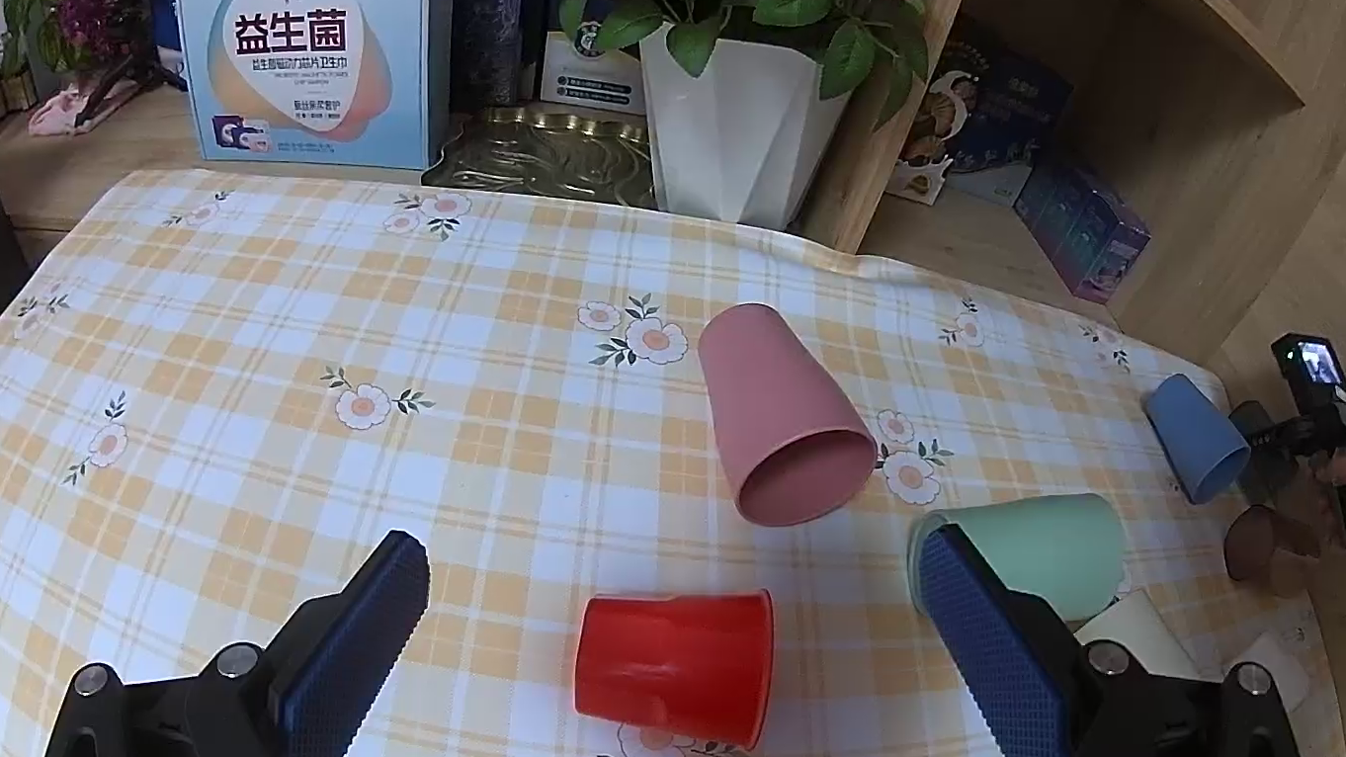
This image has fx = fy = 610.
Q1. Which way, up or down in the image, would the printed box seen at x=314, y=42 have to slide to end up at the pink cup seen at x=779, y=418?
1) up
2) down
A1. 2

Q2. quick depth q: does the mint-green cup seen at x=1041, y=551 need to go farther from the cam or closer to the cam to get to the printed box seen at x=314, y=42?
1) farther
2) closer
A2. 1

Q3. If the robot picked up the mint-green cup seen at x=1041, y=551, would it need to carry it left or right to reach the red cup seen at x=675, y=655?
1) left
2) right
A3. 1

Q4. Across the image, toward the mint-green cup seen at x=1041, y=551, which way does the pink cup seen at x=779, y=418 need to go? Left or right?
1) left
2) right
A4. 2

